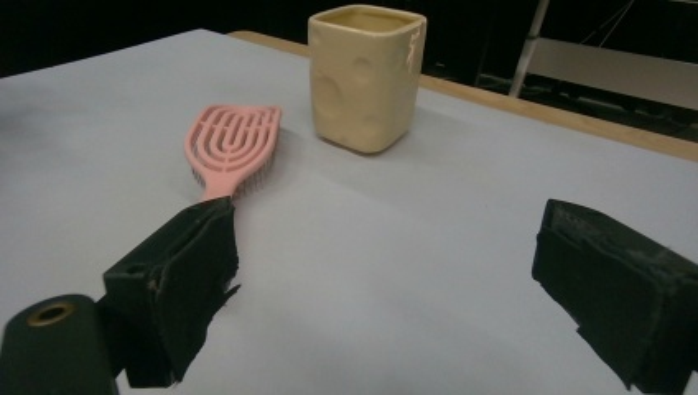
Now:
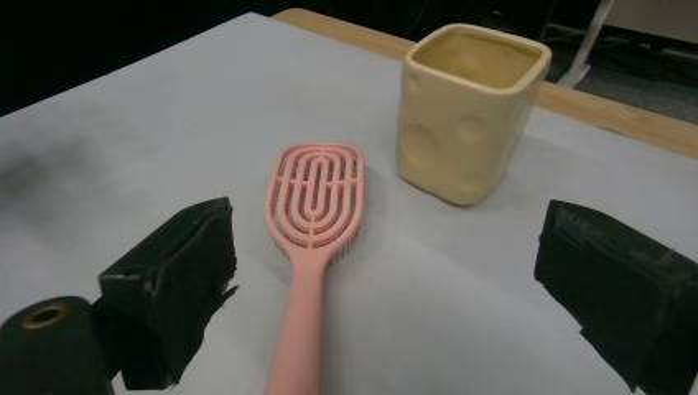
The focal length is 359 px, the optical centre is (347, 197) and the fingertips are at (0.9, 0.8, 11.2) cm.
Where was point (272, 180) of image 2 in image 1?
[195, 123]
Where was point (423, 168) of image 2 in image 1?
[333, 119]
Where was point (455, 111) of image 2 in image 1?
[348, 56]
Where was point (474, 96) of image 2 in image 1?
[359, 39]
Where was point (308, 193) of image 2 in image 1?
[227, 134]
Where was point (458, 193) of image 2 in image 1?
[362, 139]
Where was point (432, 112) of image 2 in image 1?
[332, 62]
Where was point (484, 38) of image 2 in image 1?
[379, 15]
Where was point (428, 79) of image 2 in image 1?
[326, 31]
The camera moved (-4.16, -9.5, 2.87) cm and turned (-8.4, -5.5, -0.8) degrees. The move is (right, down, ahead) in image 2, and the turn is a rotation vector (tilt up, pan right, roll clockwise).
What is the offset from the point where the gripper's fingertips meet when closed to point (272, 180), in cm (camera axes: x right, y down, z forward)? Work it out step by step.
Same point in image 1: (195, 123)
Lens distortion: small
With the camera's turn undone = (195, 123) rotated by (8.4, 5.5, 0.8) degrees = (230, 68)
Disparity in y = 68 - 180 = -112 px
Pixels from centre = 68 - 197 = -129 px
Depth = (focal length * move down - pixels from centre * move ahead) / disparity = (359 * (-9.5) - (-129) * 2.87) / (-112) = (-3410.5 - (-370.23)) / (-112) = -3040.27 / (-112) = 27.1 cm
Right of the camera = (x - centre x) * depth / focal length = (272 - 347) * 27.1 / 359 = -5.7 cm
Down from the camera = (y - centre y) * depth / focal length = (180 - 197) * 27.1 / 359 = -1.3 cm
From the fingertips = (right, down, depth) - fingertips = (-5.7, -1.3, 27.1) - (0.9, 0.8, 11.2) = (-6.6, -2.1, 15.9) cm
Between the fingers? no
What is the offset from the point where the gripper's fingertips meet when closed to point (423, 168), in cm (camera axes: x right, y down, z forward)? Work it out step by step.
Same point in image 1: (333, 119)
Lens distortion: small
With the camera's turn undone = (333, 119) rotated by (8.4, 5.5, 0.8) degrees = (369, 62)
Disparity in y = 62 - 168 = -106 px
Pixels from centre = 62 - 197 = -135 px
Depth = (focal length * move down - pixels from centre * move ahead) / disparity = (359 * (-9.5) - (-135) * 2.87) / (-106) = (-3410.5 - (-387.45)) / (-106) = -3023.05 / (-106) = 28.5 cm
Right of the camera = (x - centre x) * depth / focal length = (423 - 347) * 28.5 / 359 = 6.0 cm
Down from the camera = (y - centre y) * depth / focal length = (168 - 197) * 28.5 / 359 = -2.3 cm
From the fingertips = (right, down, depth) - fingertips = (6.0, -2.3, 28.5) - (0.9, 0.8, 11.2) = (5.1, -3.1, 17.3) cm
Between the fingers? no
